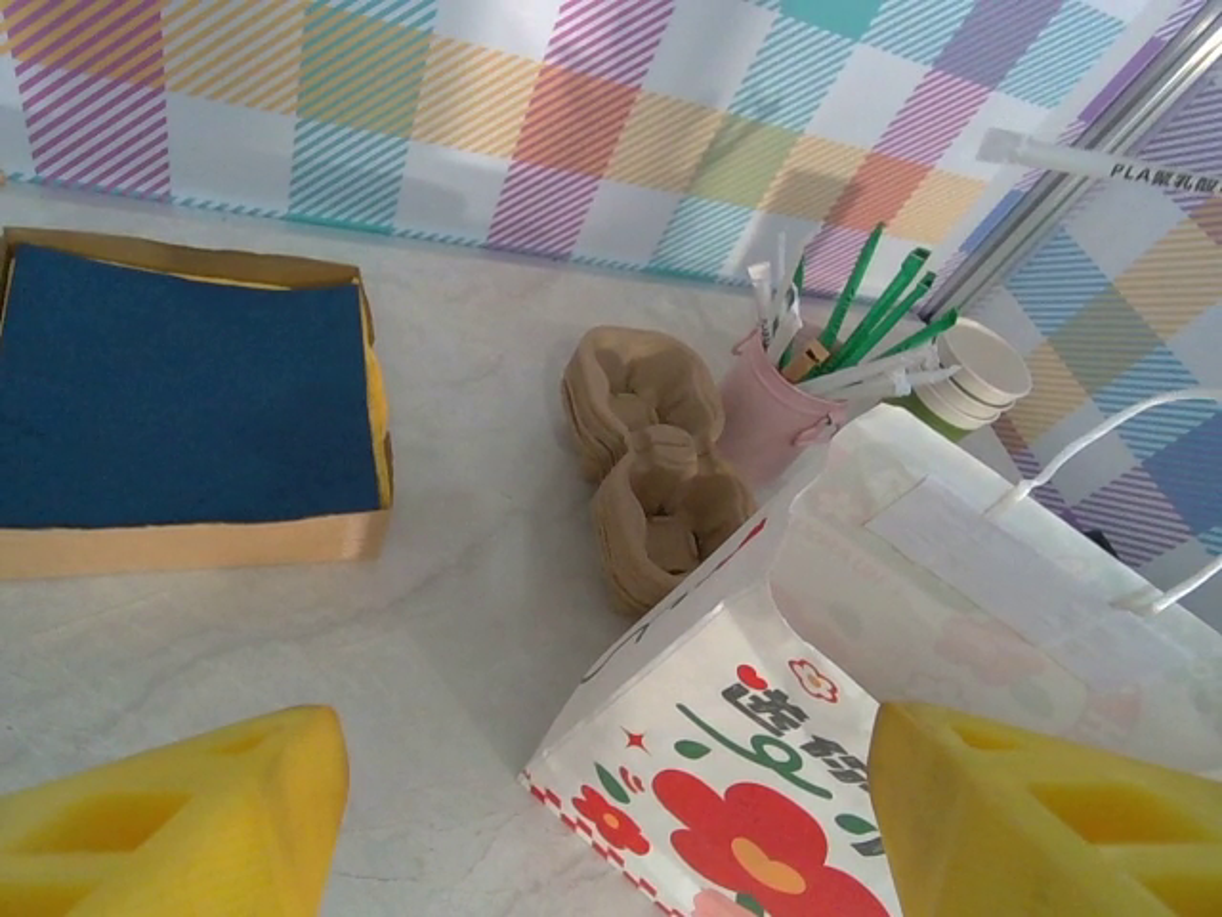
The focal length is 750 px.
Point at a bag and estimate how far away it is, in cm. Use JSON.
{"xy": [701, 755], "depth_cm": 29.7}
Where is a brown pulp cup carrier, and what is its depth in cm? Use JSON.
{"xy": [642, 402], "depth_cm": 57.7}
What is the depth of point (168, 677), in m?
0.386
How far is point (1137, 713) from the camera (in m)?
0.320
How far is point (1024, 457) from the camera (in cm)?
88.2
